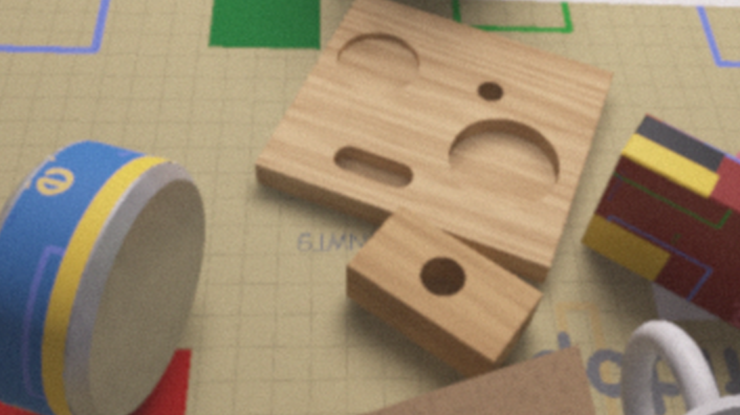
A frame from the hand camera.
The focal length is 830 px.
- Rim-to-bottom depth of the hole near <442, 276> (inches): 0.6
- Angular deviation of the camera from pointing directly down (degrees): 35
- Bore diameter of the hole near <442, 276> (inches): 0.7
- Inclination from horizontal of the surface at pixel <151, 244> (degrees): 90
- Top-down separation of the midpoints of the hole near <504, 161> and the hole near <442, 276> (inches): 2.7
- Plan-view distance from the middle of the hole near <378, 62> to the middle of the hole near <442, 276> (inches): 4.5
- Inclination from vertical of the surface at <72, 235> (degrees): 81
